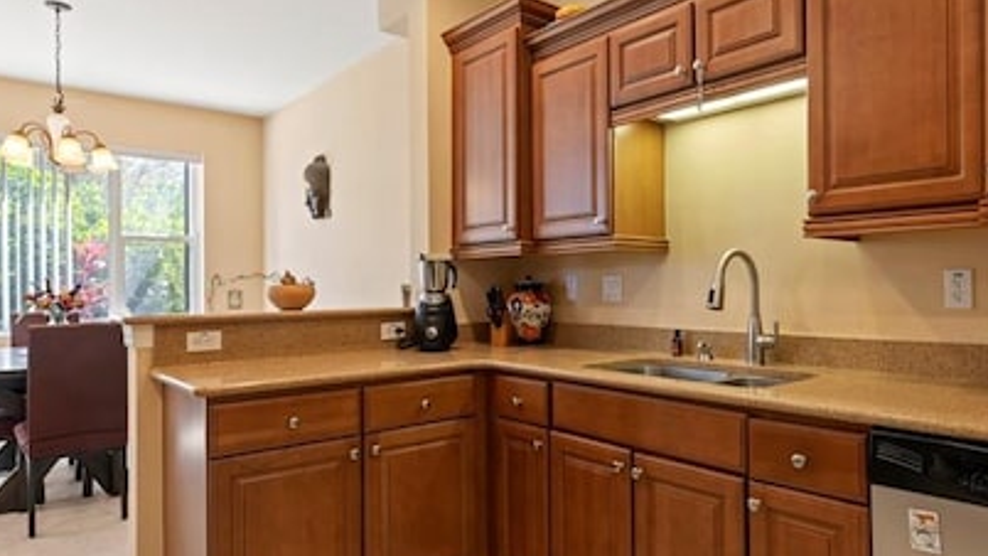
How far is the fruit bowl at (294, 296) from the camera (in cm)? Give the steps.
Endpoints: (267, 294), (316, 294)
Actual size ~ 21.2 cm
Size in pixels = 316 - 267 = 49 px
Focal length ~ 680 px
Depth = focal length * actual size / size in pixels = 680 * 21.2 / 49 = 294.2 cm
